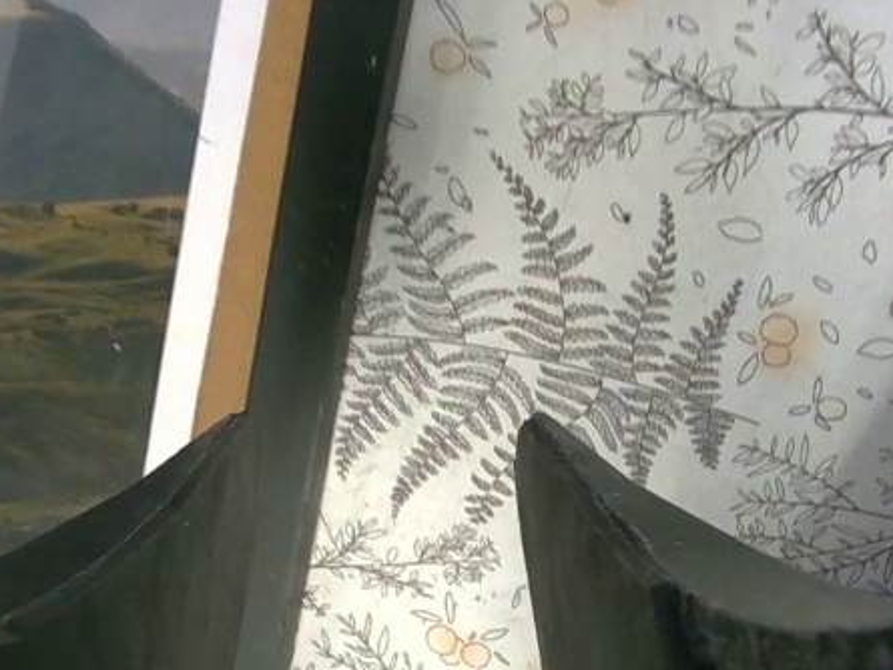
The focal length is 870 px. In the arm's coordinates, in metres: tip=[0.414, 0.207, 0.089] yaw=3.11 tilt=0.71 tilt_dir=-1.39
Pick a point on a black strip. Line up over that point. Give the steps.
Black strip: pixel (348, 141)
Spot straight below the gripper: (444, 339)
Offset right in the picture ≈ -0.024 m
Offset up in the picture ≈ 0.051 m
Picture right, in the arm's axes = (cos(yaw), sin(yaw)) = (cos(3.11), sin(3.11)) = (-1.000, 0.032)
Picture up, in the arm's axes = (-sin(yaw), cos(yaw)) = (-0.032, -1.000)
Move = offset right · picture right + offset up · picture up = -0.024 · (-1.000, 0.032) + 0.051 · (-0.032, -1.000) = (0.022, -0.052) m
Goal = tip + move = (0.414, 0.207) + (0.022, -0.052) = (0.436, 0.155) m
Distance to move = √(0.022² + (-0.052)²) = 0.056 m
Lined up before the move (within 0.02 m)? 0.056 ≥ 0.02, so no
